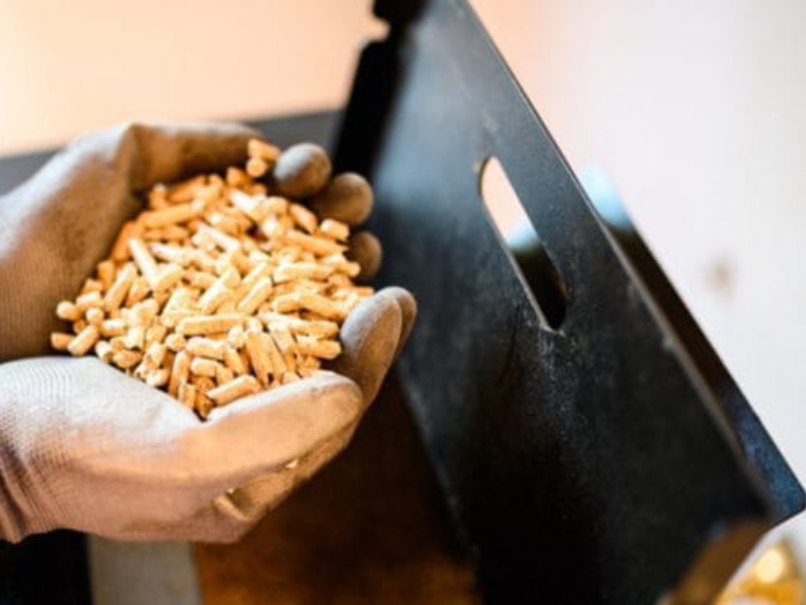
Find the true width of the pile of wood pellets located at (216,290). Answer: About 0.115 m
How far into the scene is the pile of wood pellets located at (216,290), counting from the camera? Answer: About 0.548 m
